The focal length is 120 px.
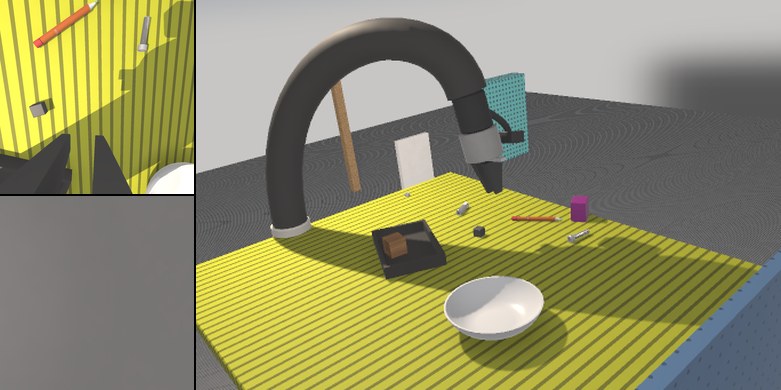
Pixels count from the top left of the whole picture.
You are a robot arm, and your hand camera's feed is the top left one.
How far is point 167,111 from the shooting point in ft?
0.782

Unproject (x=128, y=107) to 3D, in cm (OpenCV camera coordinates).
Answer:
(6.0, 1.9, 22.2)

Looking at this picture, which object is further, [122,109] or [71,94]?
[122,109]

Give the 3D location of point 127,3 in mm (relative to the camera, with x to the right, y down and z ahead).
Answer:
(49, -154, 190)

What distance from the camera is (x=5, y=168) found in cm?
17.7

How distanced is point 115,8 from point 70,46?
0.318 feet

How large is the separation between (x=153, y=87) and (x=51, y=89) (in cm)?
18.7

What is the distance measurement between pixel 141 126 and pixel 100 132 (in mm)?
83

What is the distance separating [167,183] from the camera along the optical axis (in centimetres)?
26.6

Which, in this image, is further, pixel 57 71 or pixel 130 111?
pixel 130 111

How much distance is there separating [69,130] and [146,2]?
257mm

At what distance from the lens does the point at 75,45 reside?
0.616ft

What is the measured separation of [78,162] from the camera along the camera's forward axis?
0.735ft

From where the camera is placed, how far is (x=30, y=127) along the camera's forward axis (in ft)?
0.649

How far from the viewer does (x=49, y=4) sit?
0.567ft

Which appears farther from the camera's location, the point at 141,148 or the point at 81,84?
the point at 141,148

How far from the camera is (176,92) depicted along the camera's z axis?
23.4 cm

